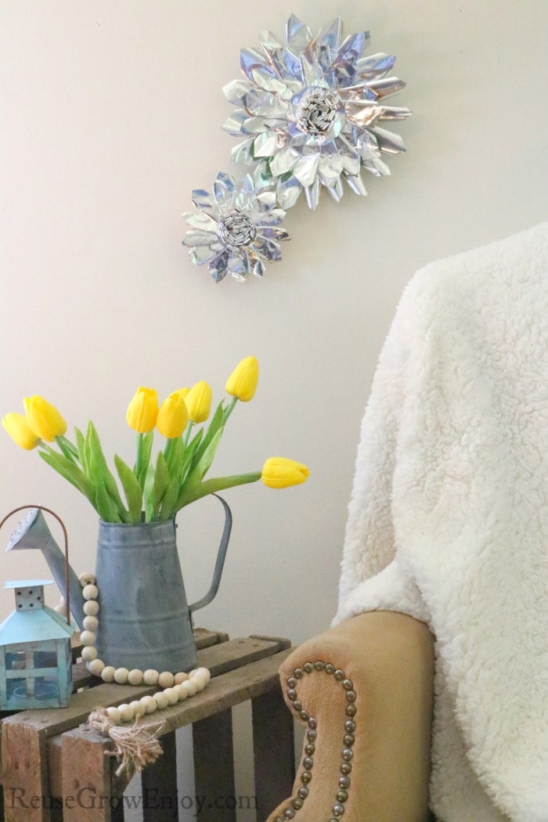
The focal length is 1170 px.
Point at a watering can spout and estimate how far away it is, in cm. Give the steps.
Location: (52, 556)
Endpoints: (23, 518), (83, 629)
Span in pixels = sqrt((83 - 23)^2 + (629 - 518)^2) = 126 px
Physical span: about 14.8 cm
Depth = focal length * physical span / span in pixels = 1170 * 14.8 / 126 = 137.4 cm
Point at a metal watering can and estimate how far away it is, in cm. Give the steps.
Location: (131, 589)
Endpoints: (16, 509), (196, 650)
Span in pixels = sqrt((196 - 16)^2 + (650 - 509)^2) = 229 px
Physical span: about 27.0 cm
Depth = focal length * physical span / span in pixels = 1170 * 27.0 / 229 = 137.9 cm
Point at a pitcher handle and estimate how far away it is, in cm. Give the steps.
Location: (218, 559)
Endpoints: (202, 607), (227, 503)
Span in pixels = sqrt((227 - 202)^2 + (607 - 503)^2) = 107 px
Physical span: about 13.5 cm
Depth = focal length * physical span / span in pixels = 1170 * 13.5 / 107 = 147.6 cm
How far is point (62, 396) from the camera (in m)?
1.806
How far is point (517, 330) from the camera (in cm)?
148.3
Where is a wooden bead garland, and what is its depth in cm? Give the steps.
Location: (135, 675)
Endpoints: (62, 599), (173, 704)
Span in pixels = sqrt((173 - 62)^2 + (704 - 599)^2) = 153 px
Physical span: about 17.8 cm
Depth = focal length * physical span / span in pixels = 1170 * 17.8 / 153 = 136.1 cm
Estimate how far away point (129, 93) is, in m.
1.782
